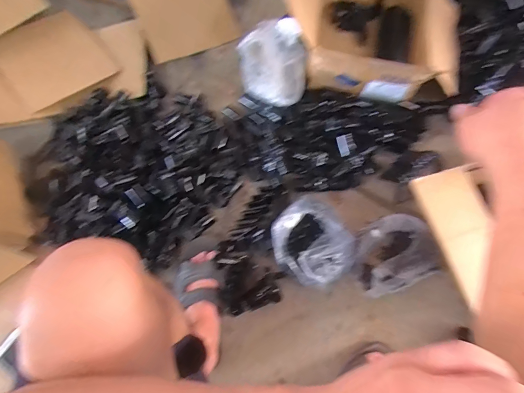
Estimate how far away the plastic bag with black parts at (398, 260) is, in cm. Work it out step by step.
Edge pixels: (355, 270), (432, 236)
Actual size ≈ 19.3 cm
Size in the image = √((432 - 355)² + (270 - 236)²) = 84 px
Focal length ≈ 310 px
Depth = focal length · actual size / size in the image = 310 · 19.3 / 84 = 71.2 cm
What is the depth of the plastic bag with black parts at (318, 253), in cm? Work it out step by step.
Edge pixels: (282, 211), (339, 278)
Actual size ≈ 19.0 cm
Size in the image = √((339 - 282)² + (278 - 211)²) = 88 px
Depth = focal length · actual size / size in the image = 310 · 19.0 / 88 = 66.9 cm
